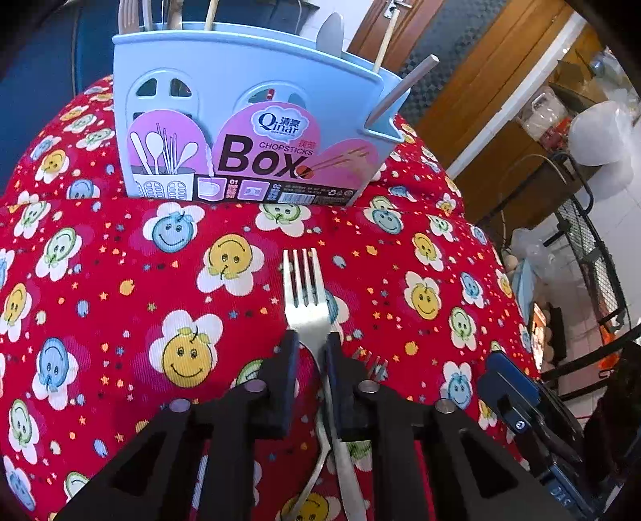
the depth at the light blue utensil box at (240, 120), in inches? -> Somewhere near 4 in.
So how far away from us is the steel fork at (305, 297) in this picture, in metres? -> Roughly 0.14 m from the viewpoint.
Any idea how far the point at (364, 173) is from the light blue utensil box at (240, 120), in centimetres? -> It comes to 10 cm.
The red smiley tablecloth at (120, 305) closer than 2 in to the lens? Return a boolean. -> false
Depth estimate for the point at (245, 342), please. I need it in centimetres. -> I'd say 12 cm.
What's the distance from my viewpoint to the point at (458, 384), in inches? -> 6 in.
